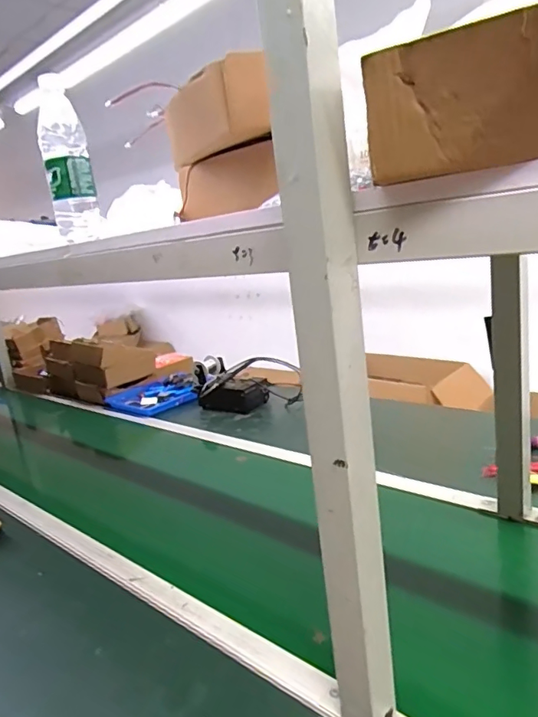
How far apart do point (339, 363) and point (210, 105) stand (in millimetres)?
299

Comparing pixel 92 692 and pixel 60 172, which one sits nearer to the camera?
pixel 92 692

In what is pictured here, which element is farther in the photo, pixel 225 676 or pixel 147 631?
pixel 147 631

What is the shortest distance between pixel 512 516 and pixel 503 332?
0.964 feet

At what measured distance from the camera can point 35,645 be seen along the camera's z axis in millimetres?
671

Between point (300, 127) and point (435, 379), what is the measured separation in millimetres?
2010

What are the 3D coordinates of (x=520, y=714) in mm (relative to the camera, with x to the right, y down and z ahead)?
(433, 613, 888)

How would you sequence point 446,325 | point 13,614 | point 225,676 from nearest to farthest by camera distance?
point 225,676
point 13,614
point 446,325

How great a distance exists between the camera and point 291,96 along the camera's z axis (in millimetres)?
355

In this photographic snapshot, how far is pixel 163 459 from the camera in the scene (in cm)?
181.3

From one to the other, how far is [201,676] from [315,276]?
0.47 meters

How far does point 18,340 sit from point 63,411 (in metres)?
0.39

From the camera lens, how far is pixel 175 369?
1859mm

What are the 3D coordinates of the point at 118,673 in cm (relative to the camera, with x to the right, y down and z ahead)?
(-17.8, 37.3, 61.0)

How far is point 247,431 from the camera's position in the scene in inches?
51.55

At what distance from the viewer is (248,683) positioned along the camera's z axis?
21.91 inches

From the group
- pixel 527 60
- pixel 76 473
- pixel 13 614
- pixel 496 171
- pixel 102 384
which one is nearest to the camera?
pixel 527 60

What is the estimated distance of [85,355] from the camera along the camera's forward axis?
1728mm

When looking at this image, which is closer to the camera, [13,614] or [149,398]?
[13,614]

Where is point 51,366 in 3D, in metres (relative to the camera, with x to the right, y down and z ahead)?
(-0.786, 0.029, 1.866)

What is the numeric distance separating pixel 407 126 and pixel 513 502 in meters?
0.65

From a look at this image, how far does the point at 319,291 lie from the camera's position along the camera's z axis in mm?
388

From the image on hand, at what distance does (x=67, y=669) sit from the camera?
0.63m
